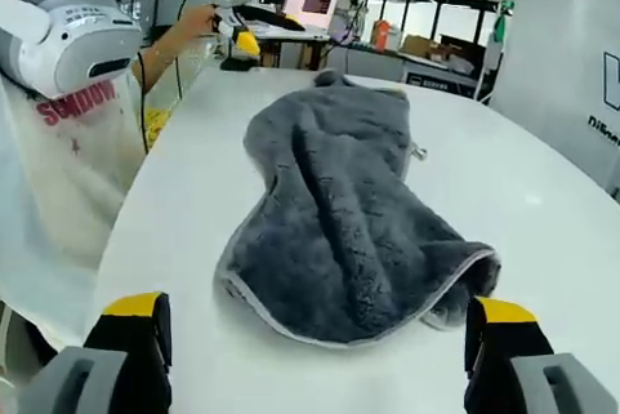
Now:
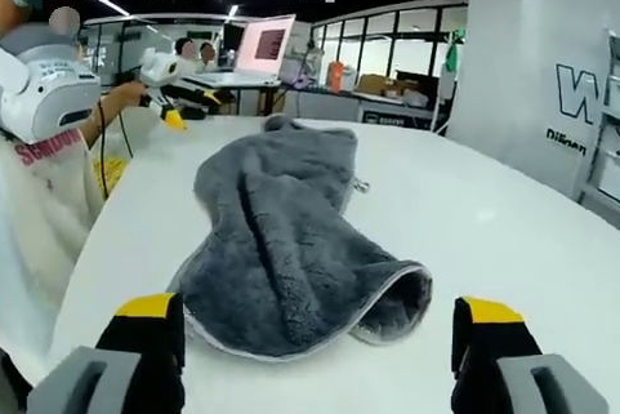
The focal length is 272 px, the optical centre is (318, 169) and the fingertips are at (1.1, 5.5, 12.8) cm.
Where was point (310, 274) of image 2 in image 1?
[379, 249]
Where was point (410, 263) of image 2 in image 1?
[482, 246]
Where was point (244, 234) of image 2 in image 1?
[305, 199]
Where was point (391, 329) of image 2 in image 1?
[455, 314]
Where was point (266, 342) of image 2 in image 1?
[332, 326]
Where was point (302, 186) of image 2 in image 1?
[362, 148]
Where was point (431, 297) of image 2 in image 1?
[496, 283]
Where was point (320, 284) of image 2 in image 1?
[390, 261]
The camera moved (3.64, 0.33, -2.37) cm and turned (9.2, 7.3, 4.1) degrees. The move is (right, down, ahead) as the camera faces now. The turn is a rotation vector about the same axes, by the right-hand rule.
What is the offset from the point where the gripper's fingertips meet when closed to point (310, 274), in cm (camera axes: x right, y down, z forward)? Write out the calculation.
In image 1: (379, 249)
Lens distortion: too large to triangulate
Depth ≈ 23.5 cm
Right of the camera ≈ -0.7 cm
Down from the camera ≈ 9.5 cm
From the fingertips = (right, down, depth) - fingertips = (-0.7, 9.5, 23.5) - (1.1, 5.5, 12.8) = (-1.8, 4.0, 10.7) cm
Between the fingers? no
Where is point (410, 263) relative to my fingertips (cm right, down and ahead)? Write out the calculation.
In image 1: (482, 246)
Lens distortion: too large to triangulate
Depth ≈ 20.5 cm
Right of the camera ≈ 7.6 cm
Down from the camera ≈ 7.7 cm
From the fingertips = (right, down, depth) - fingertips = (7.6, 7.7, 20.5) - (1.1, 5.5, 12.8) = (6.5, 2.2, 7.7) cm
Between the fingers? no
